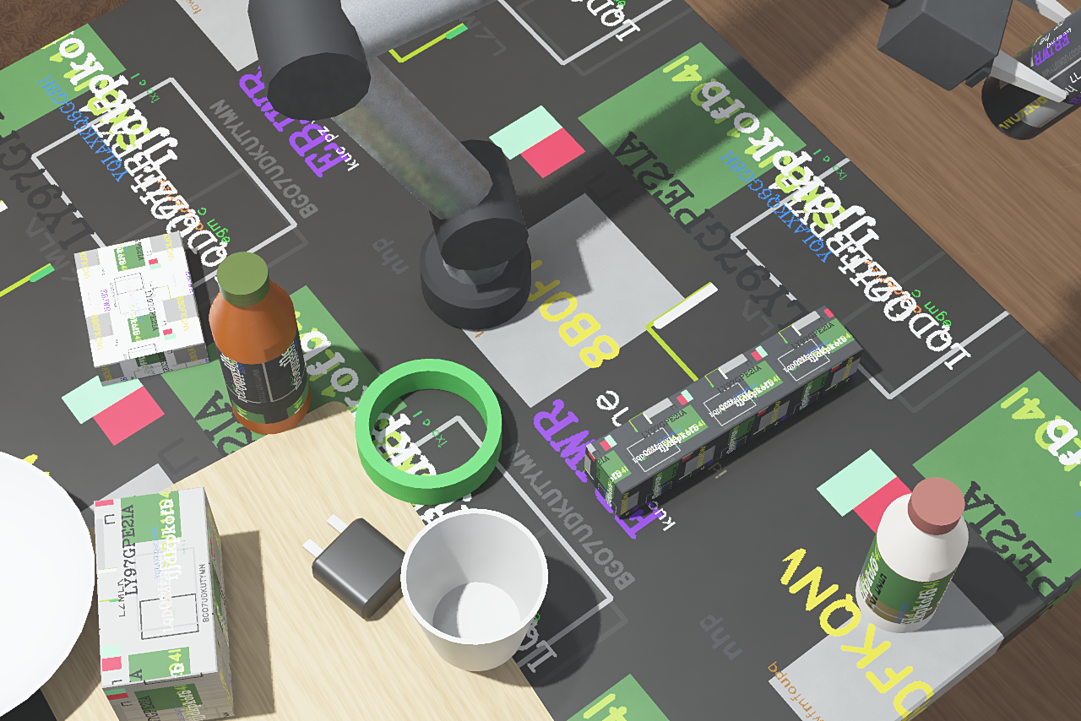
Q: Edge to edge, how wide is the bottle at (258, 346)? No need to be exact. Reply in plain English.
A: In reality, the bottle at (258, 346) is 0.05 meters wide.
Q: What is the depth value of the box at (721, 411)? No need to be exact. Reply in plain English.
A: From the lens, the box at (721, 411) is about 1.21 meters away.
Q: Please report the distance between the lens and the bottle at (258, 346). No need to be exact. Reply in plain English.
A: The photo places the bottle at (258, 346) at a depth of 1.14 meters.
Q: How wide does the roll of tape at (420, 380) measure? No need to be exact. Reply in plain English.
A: The breadth of the roll of tape at (420, 380) is about 0.09 meters.
